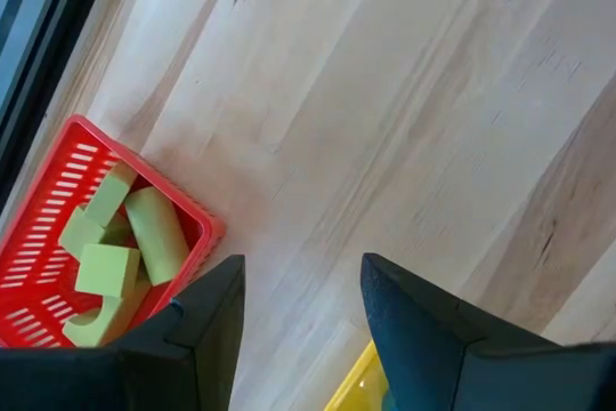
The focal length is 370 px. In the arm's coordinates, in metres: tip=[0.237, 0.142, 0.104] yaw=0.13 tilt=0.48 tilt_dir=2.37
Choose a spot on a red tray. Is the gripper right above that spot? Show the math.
Red tray: pixel (26, 300)
Spot straight below the gripper: (353, 245)
Error right in the picture ~ -0.227 m
Error up in the picture ~ -0.042 m
Picture right, in the arm's axes = (cos(yaw), sin(yaw)) = (cos(0.13), sin(0.13)) = (0.992, 0.130)
Picture up, in the arm's axes = (-sin(yaw), cos(yaw)) = (-0.130, 0.992)
Move = error right * picture right + error up * picture up = -0.227 * (0.992, 0.130) + (-0.042) * (-0.130, 0.992) = (-0.220, -0.071) m
Goal = tip + move = (0.237, 0.142) + (-0.220, -0.071) = (0.017, 0.071) m
Distance to move = sqrt((-0.220)**2 + (-0.071)**2) = 0.231 m
Lined up (within 0.02 m)? 0.231 >= 0.02, so no
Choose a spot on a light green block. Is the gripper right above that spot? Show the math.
Light green block: pixel (151, 210)
Spot straight below the gripper: (353, 245)
Error right in the picture ~ -0.125 m
Error up in the picture ~ 0.021 m
Picture right, in the arm's axes = (cos(yaw), sin(yaw)) = (cos(0.13), sin(0.13)) = (0.992, 0.130)
Picture up, in the arm's axes = (-sin(yaw), cos(yaw)) = (-0.130, 0.992)
Move = error right * picture right + error up * picture up = -0.125 * (0.992, 0.130) + 0.021 * (-0.130, 0.992) = (-0.127, 0.005) m
Goal = tip + move = (0.237, 0.142) + (-0.127, 0.005) = (0.110, 0.147) m
Distance to move = sqrt((-0.127)**2 + 0.005**2) = 0.127 m
Lined up (within 0.02 m)? 0.127 >= 0.02, so no
